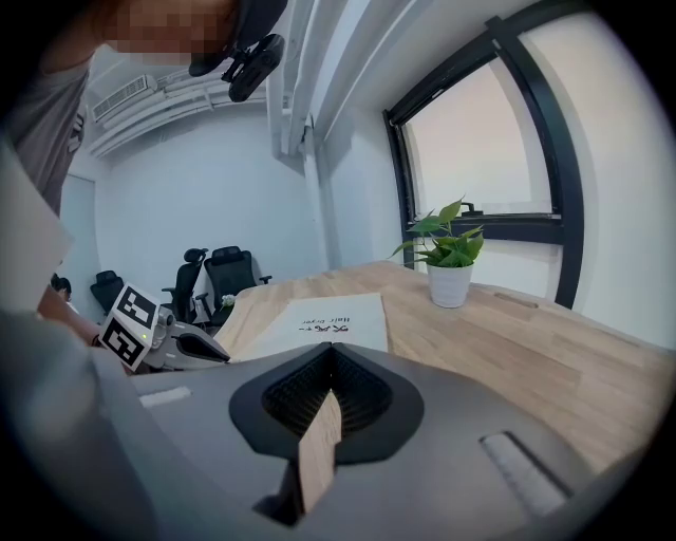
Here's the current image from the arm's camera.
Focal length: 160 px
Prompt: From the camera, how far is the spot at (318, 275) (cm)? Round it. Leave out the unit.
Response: 80

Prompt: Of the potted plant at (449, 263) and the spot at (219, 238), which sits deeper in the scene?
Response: spot at (219, 238)

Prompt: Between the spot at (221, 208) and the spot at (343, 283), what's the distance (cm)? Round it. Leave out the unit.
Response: 186

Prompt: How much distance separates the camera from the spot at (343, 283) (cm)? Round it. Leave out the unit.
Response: 60

